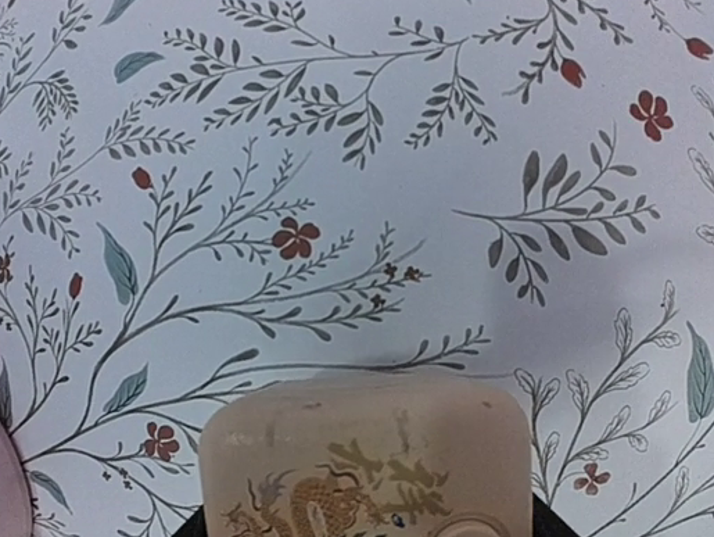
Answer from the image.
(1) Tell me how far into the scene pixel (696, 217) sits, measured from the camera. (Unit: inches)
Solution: 5.1 inches
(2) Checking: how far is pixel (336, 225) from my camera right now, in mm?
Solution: 148 millimetres
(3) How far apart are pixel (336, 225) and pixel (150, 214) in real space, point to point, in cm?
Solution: 6.8 centimetres
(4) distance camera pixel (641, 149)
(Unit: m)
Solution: 0.134 metres
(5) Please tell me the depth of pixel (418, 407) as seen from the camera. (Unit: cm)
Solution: 7.1 centimetres
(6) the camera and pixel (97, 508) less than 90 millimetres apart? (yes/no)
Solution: no
